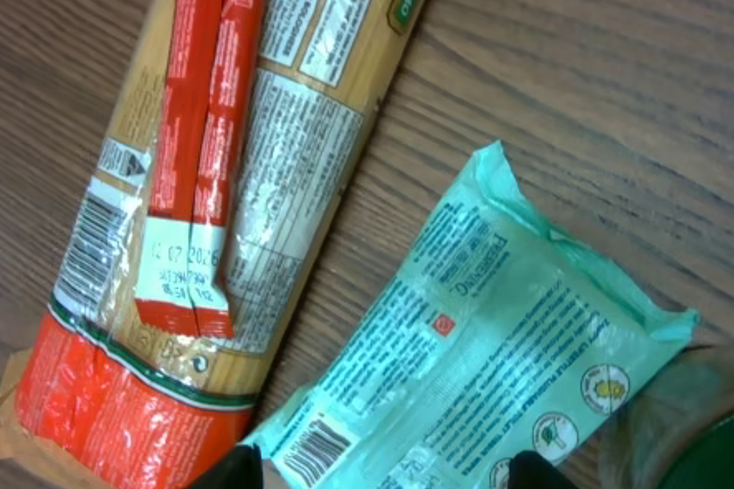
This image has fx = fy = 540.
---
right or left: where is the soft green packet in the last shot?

right

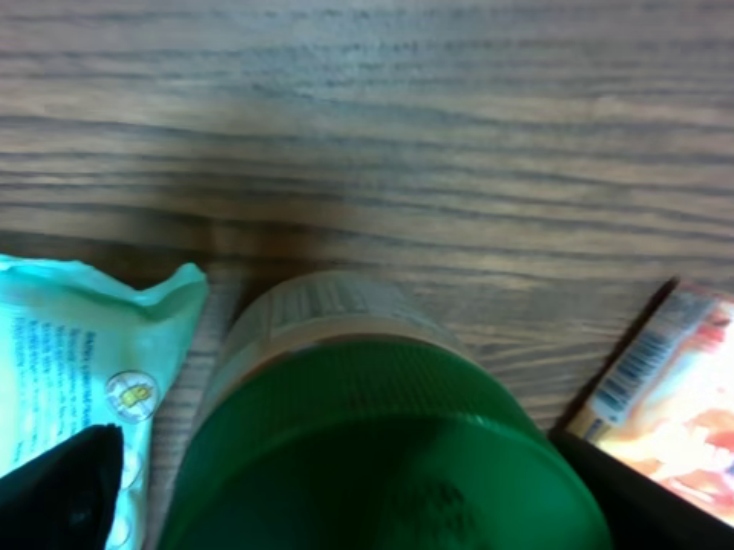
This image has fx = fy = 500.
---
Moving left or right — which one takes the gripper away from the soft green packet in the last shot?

right

